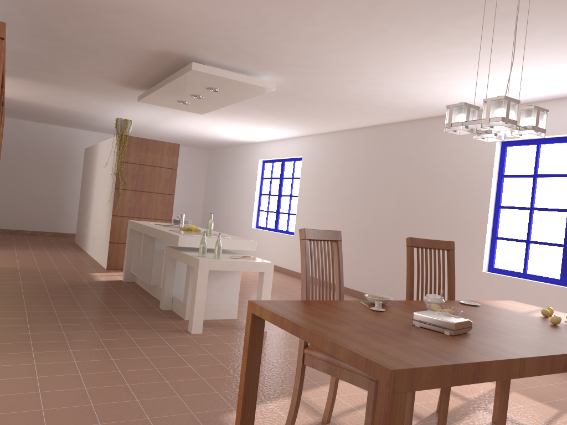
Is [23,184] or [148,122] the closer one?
[148,122]

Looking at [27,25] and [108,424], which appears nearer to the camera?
[108,424]

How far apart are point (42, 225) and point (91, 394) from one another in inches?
368

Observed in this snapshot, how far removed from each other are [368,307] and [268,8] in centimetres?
219

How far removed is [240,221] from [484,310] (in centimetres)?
848

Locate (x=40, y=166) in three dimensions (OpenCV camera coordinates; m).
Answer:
(-5.40, -1.03, 10.93)

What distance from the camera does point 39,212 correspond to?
11.0m

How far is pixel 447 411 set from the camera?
8.11ft

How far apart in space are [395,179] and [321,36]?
128 inches

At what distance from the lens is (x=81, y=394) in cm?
273

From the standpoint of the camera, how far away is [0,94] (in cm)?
392

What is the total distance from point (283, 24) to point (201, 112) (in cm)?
333

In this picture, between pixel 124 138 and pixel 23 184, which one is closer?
pixel 124 138

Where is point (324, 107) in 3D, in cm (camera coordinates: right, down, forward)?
(52, -133, 624)

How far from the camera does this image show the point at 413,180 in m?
6.34

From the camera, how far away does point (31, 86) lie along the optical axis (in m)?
6.90

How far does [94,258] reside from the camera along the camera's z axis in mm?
8170

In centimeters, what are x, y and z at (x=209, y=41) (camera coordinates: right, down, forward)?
(-63, -145, 415)

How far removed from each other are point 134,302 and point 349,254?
3351 millimetres

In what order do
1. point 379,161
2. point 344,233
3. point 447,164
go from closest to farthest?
1. point 447,164
2. point 379,161
3. point 344,233

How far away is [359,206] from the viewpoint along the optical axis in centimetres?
724

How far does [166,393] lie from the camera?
9.42 ft

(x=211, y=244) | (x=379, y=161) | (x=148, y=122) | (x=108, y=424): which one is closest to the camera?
(x=108, y=424)
